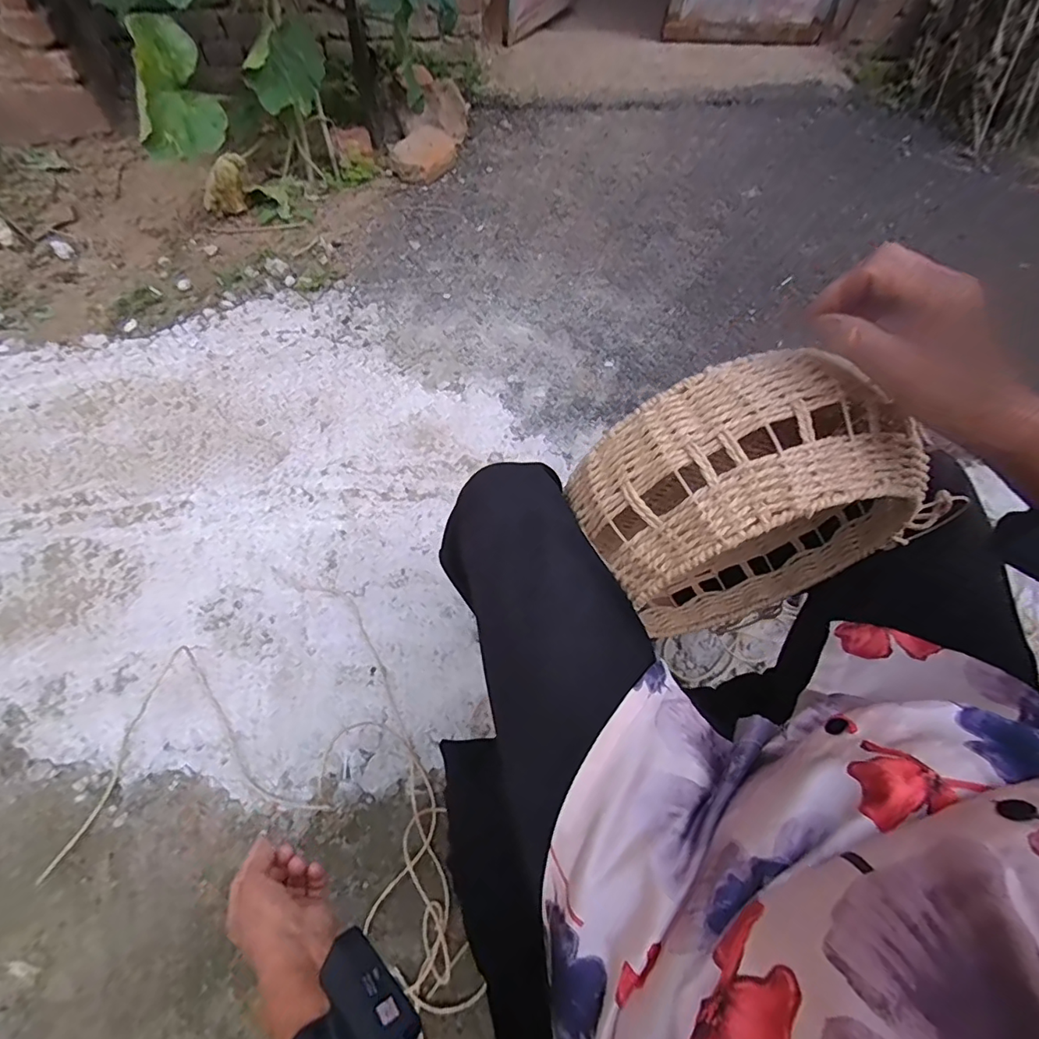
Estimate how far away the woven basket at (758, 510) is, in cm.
47.0
